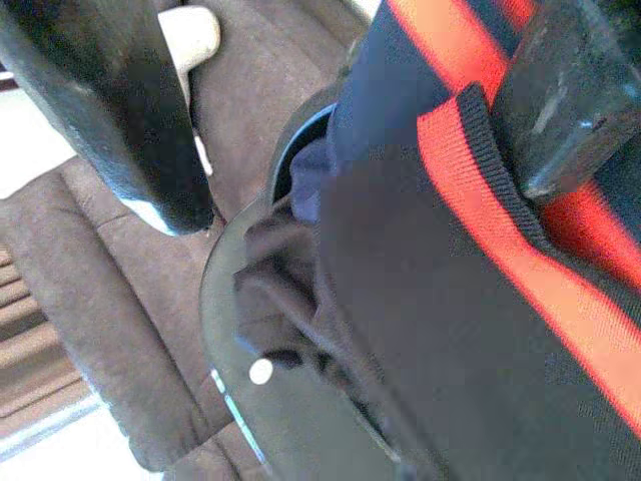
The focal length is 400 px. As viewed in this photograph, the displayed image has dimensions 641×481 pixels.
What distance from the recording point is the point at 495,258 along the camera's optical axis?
88 millimetres

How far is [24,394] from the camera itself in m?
1.046

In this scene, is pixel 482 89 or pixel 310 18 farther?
pixel 310 18

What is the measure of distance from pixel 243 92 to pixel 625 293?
73.5 cm

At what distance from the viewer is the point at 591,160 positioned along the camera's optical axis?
6.6 centimetres

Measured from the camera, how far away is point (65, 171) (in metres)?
1.064

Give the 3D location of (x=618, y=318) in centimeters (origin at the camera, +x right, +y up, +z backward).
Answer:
(6.1, -1.5, -8.0)

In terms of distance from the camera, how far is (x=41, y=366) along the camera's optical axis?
108.8 centimetres

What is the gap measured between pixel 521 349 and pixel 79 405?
4.202ft

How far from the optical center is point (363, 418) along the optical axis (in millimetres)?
313

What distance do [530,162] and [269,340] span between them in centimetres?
23.2

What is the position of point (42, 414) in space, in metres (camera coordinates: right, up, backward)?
(-0.733, -0.450, -1.044)

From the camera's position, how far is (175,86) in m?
0.073

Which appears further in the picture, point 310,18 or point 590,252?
point 310,18

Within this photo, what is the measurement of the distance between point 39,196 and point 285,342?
1.063 meters

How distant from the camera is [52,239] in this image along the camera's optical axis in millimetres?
1003

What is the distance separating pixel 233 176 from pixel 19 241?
629 mm

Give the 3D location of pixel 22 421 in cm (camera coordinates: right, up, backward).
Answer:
(-76.7, -45.8, -101.9)

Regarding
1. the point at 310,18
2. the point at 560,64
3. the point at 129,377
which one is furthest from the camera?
the point at 129,377

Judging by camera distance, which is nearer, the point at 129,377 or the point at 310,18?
the point at 310,18

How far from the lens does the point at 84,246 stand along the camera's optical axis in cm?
100.3

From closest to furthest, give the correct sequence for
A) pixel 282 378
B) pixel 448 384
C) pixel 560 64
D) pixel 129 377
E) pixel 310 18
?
pixel 560 64, pixel 448 384, pixel 282 378, pixel 310 18, pixel 129 377

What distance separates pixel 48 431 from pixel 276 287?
3.816ft
